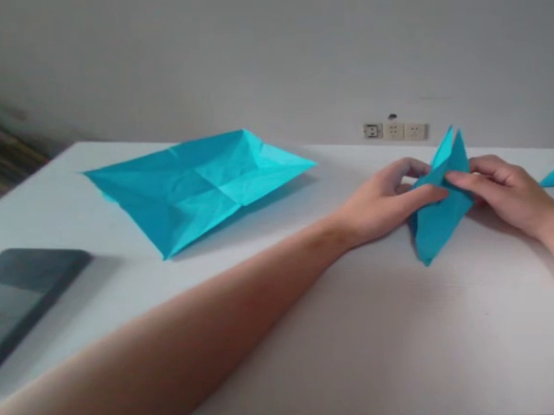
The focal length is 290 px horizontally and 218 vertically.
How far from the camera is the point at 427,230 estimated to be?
0.271m

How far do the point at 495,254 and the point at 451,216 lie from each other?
7.2 centimetres

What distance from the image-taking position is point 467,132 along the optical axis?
1090 mm

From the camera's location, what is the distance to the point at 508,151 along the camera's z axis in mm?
1051

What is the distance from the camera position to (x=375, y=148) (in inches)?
19.43

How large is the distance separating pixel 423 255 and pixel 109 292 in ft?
0.989

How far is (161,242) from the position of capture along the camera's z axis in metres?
0.386

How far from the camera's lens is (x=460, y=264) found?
25.1cm

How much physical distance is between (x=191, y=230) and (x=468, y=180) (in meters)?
0.305

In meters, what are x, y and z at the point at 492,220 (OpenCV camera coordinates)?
(0.226, 0.009, 0.274)

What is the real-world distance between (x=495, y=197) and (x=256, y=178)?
289 mm

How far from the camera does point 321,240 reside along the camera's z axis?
265 mm

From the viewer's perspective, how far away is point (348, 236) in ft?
0.887

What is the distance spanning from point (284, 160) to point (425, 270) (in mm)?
248

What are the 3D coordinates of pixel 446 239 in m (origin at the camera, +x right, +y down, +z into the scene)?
(0.162, 0.036, 0.265)

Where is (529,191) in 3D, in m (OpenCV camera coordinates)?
(0.227, -0.030, 0.225)

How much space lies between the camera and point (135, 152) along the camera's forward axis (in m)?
0.519
